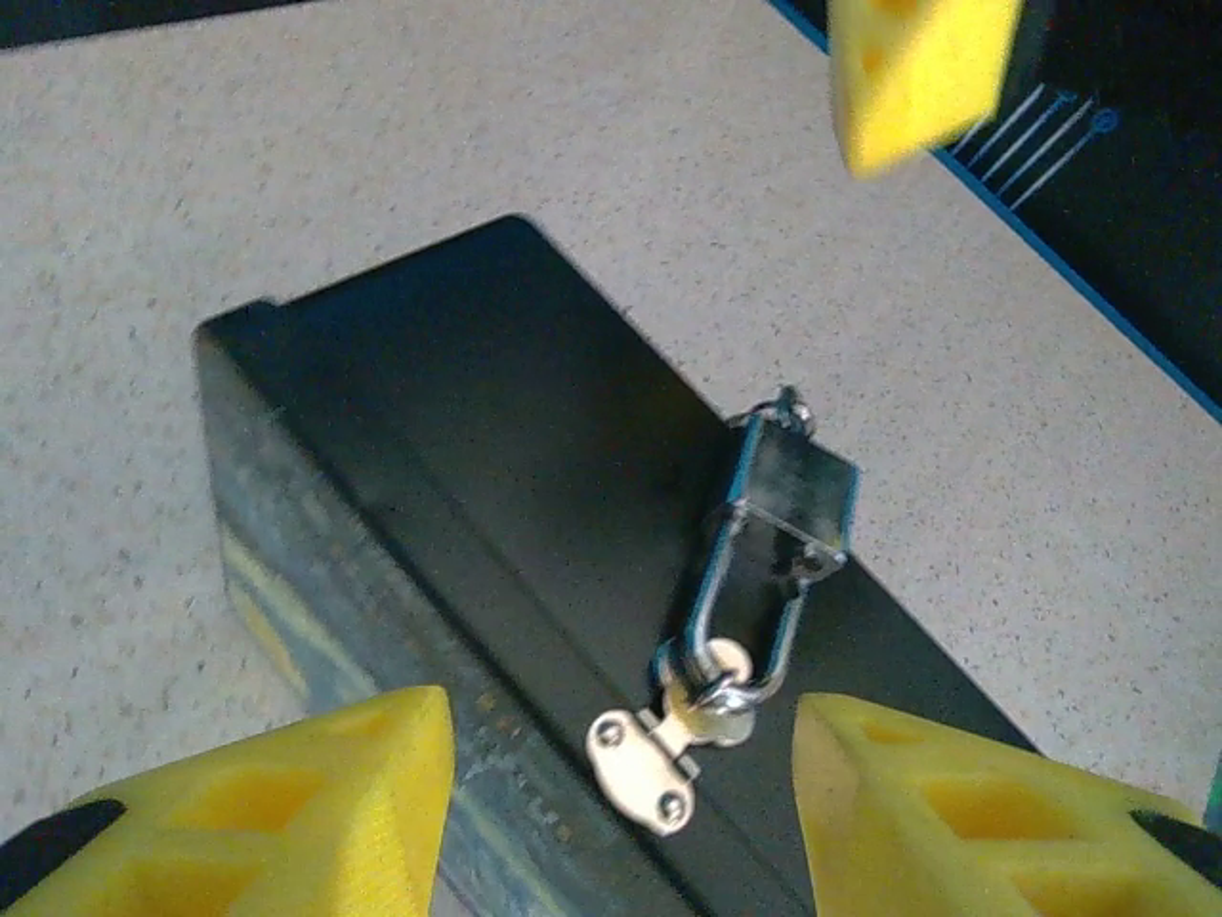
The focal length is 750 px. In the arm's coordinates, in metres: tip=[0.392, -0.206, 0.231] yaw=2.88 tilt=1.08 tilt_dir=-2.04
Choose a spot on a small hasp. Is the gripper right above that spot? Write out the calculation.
Small hasp: pixel (650, 765)
Going straight down, the gripper lands at: (496, 804)
Offset right in the picture ≈ 0.020 m
Offset up in the picture ≈ 0.003 m
Picture right, in the arm's axes = (cos(yaw), sin(yaw)) = (cos(2.88), sin(2.88)) = (-0.966, 0.259)
Picture up, in the arm's axes = (-sin(yaw), cos(yaw)) = (-0.259, -0.966)
Move = offset right × picture right + offset up × picture up = 0.020 × (-0.966, 0.259) + 0.003 × (-0.259, -0.966) = (-0.020, 0.002) m
Goal = tip + move = (0.392, -0.206) + (-0.020, 0.002) = (0.372, -0.204) m
Distance to move = √((-0.020)² + 0.002²) = 0.02010 m
Lined up (within 0.02 m)? 0.02010 ≥ 0.02, so no
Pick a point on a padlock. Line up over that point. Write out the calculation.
Padlock: pixel (793, 501)
Going straight down, the gripper lands at: (496, 804)
Offset right in the picture ≈ 0.049 m
Offset up in the picture ≈ 0.054 m
Picture right, in the arm's axes = (cos(yaw), sin(yaw)) = (cos(2.88), sin(2.88)) = (-0.966, 0.259)
Picture up, in the arm's axes = (-sin(yaw), cos(yaw)) = (-0.259, -0.966)
Move = offset right × picture right + offset up × picture up = 0.049 × (-0.966, 0.259) + 0.054 × (-0.259, -0.966) = (-0.061, -0.039) m
Goal = tip + move = (0.392, -0.206) + (-0.061, -0.039) = (0.331, -0.245) m
Distance to move = √((-0.061)² + (-0.039)²) = 0.072 m
Already lined up (within 0.02 m)? 0.072 ≥ 0.02, so no
